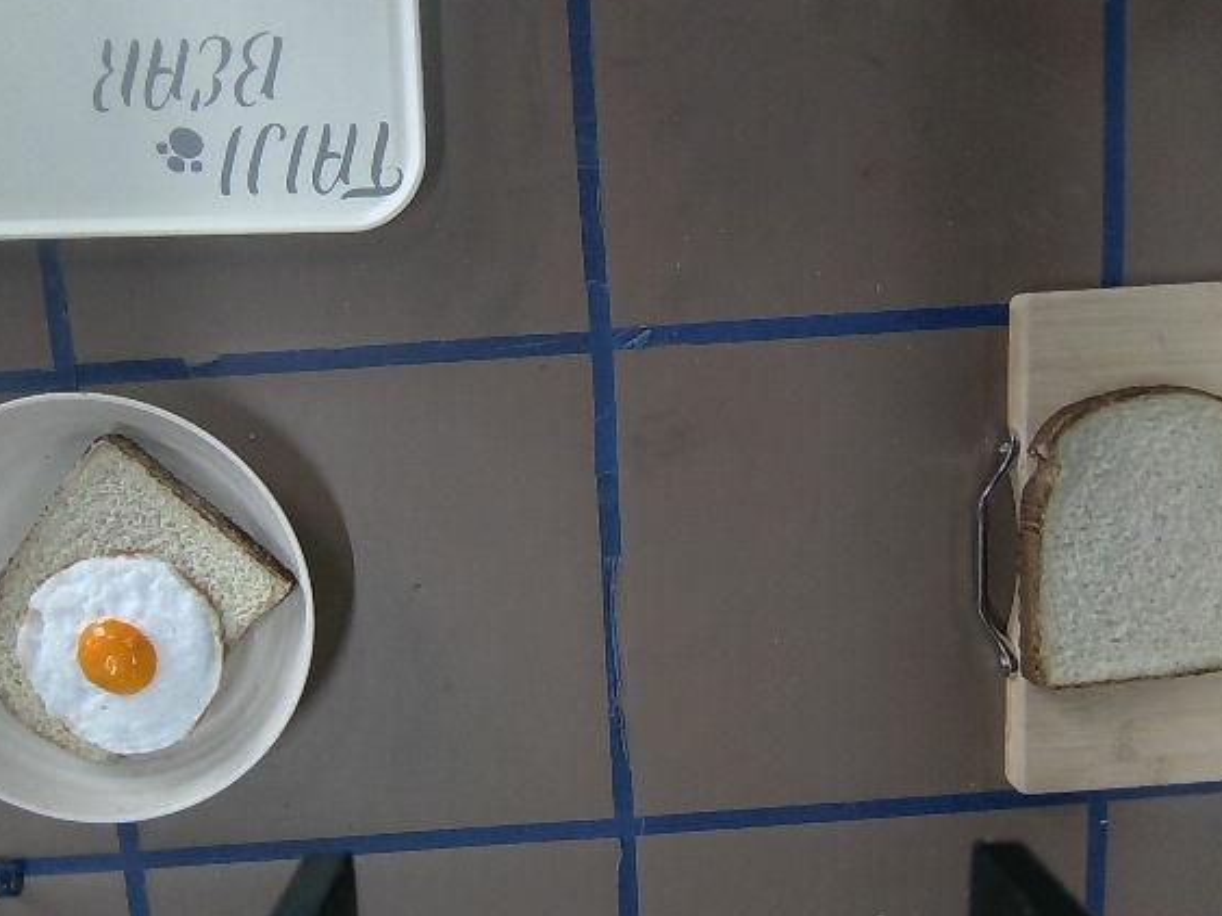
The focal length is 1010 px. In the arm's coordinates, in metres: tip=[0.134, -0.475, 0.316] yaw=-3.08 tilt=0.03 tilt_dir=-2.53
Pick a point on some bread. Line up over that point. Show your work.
Bread: at (1138, 500)
Where the gripper would land: (594, 563)
Gap right in the picture ≈ 0.244 m
Gap up in the picture ≈ 0.026 m
Picture right, in the arm's axes = (cos(yaw), sin(yaw)) = (cos(-3.08), sin(-3.08)) = (-0.998, -0.062)
Picture up, in the arm's axes = (-sin(yaw), cos(yaw)) = (0.062, -0.998)
Move = gap right × picture right + gap up × picture up = 0.244 × (-0.998, -0.062) + 0.026 × (0.062, -0.998) = (-0.242, -0.041) m
New position = tip + move = (0.134, -0.475) + (-0.242, -0.041) = (-0.108, -0.516) m
Distance to move = √((-0.242)² + (-0.041)²) = 0.245 m
Already lined up (within 0.02 m)? 0.245 ≥ 0.02, so no
